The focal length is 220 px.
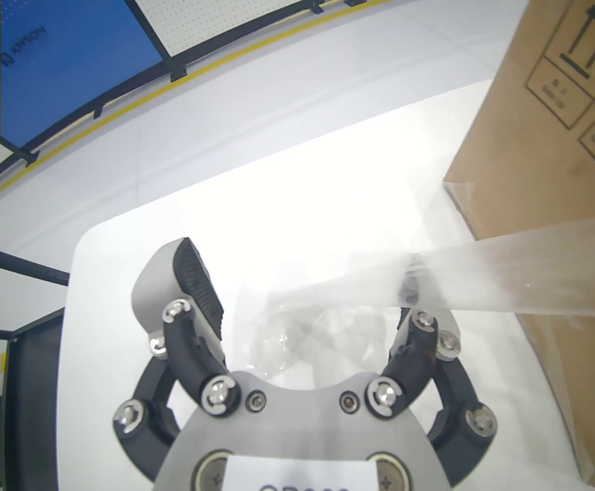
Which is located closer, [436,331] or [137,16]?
[436,331]

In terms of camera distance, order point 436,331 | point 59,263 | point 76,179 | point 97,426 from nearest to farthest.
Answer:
point 436,331
point 97,426
point 59,263
point 76,179

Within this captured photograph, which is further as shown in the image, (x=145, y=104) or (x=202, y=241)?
(x=145, y=104)

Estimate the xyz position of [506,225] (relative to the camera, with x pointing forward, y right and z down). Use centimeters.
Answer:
(13.9, 13.4, -1.4)

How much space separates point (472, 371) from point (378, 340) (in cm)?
6.4

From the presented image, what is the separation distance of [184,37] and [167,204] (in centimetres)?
197.9

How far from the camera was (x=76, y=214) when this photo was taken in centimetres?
124.5

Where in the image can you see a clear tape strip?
(502, 278)

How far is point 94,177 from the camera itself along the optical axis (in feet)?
4.415

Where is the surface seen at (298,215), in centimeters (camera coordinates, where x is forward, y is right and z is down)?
(21.9, -0.4, -3.0)

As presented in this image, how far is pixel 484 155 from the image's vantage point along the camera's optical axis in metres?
0.140

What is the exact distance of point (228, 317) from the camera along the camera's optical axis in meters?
0.196

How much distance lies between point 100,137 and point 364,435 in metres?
2.241

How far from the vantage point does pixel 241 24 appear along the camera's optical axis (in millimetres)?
1528

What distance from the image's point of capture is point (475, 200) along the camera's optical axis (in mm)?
162

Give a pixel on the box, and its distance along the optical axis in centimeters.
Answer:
(535, 139), 10.1 centimeters

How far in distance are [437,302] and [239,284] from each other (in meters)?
0.161

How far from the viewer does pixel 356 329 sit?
170mm

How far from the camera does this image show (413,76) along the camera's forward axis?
1153 millimetres
